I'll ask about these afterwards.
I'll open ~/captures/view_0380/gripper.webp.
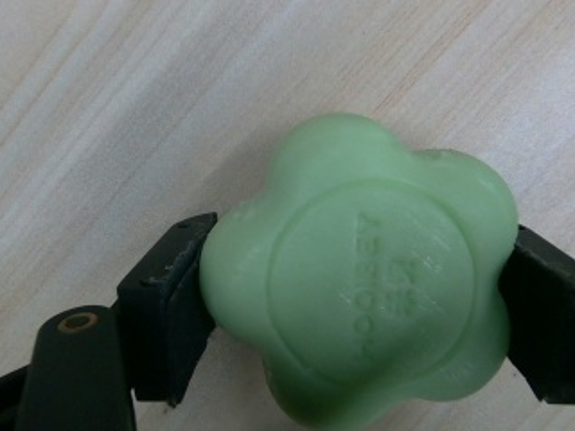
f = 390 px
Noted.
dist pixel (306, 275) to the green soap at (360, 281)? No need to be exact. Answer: 0.01 metres
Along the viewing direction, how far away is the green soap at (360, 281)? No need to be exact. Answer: 0.07 metres
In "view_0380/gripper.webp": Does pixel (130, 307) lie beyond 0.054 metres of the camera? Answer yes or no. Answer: yes
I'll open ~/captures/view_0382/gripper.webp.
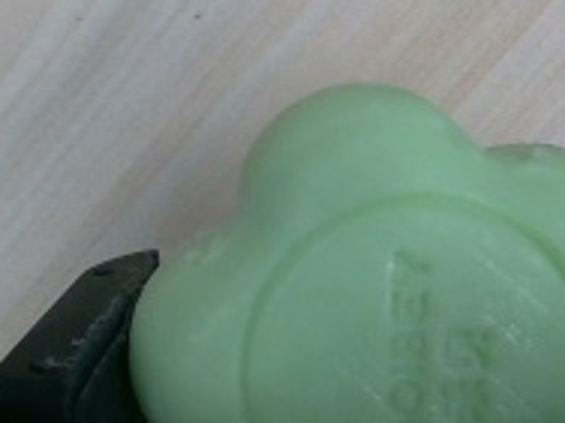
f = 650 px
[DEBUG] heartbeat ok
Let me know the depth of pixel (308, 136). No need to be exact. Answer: 0.07 metres
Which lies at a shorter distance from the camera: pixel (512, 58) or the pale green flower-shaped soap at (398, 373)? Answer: the pale green flower-shaped soap at (398, 373)
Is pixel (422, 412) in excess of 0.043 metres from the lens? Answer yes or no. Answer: yes
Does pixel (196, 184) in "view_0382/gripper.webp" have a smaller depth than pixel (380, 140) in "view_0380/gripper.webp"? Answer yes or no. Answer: no
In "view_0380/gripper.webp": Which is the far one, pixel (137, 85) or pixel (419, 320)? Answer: pixel (137, 85)
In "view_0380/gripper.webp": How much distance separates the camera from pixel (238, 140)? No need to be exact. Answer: 0.10 metres
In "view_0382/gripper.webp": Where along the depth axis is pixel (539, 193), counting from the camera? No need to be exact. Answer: 0.07 metres
